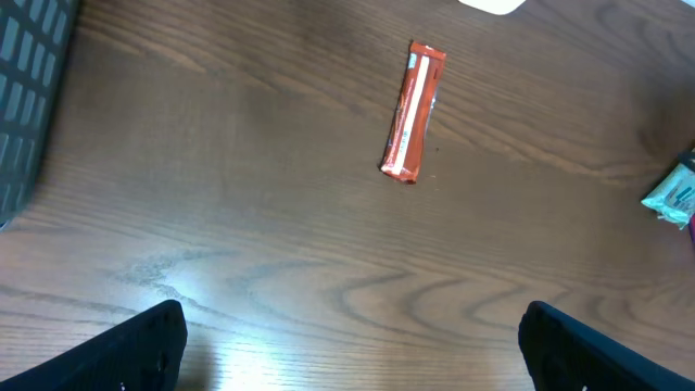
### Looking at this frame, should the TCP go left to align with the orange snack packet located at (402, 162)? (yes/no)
no

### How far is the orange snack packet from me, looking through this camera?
Estimated at 44.2 cm.

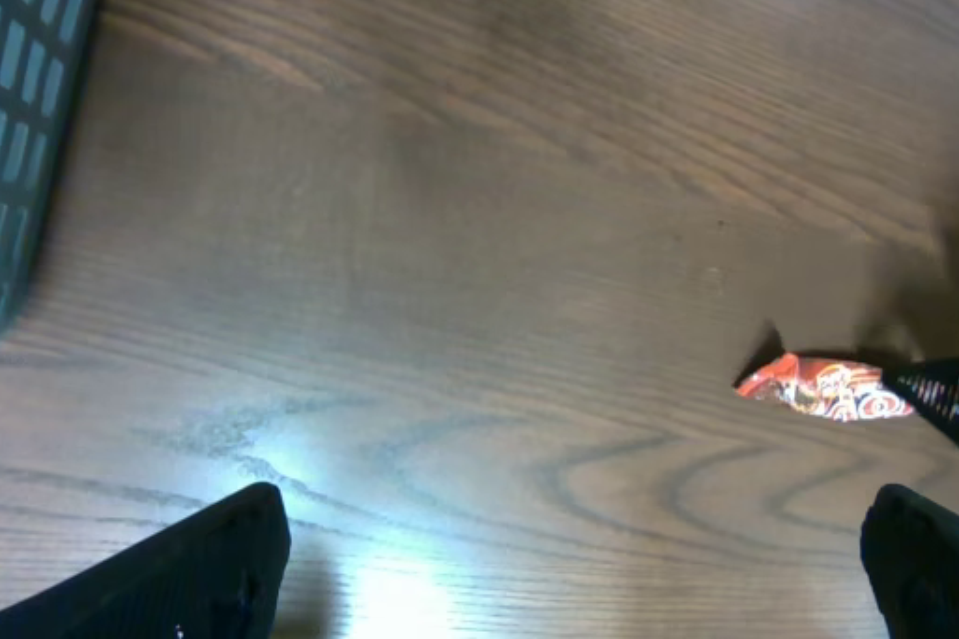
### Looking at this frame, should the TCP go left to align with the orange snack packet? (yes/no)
no

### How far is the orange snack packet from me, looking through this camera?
Estimated at 46.5 cm.

